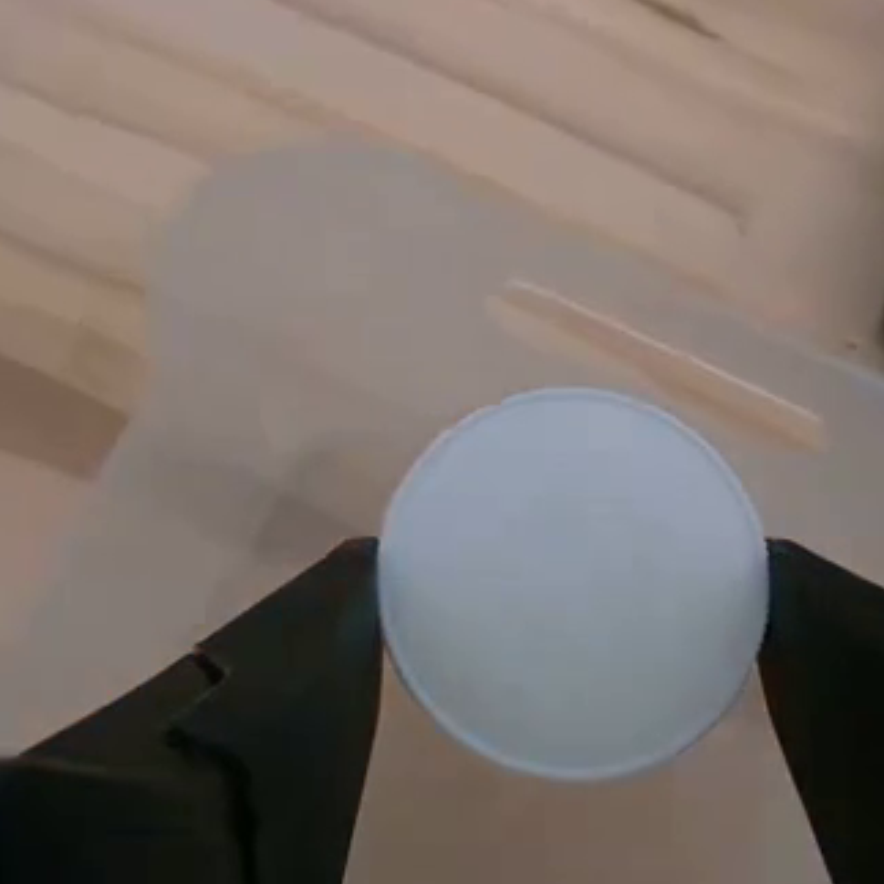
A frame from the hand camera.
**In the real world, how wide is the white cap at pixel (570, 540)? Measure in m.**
0.043 m.

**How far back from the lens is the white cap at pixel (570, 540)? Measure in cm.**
9.7 cm.

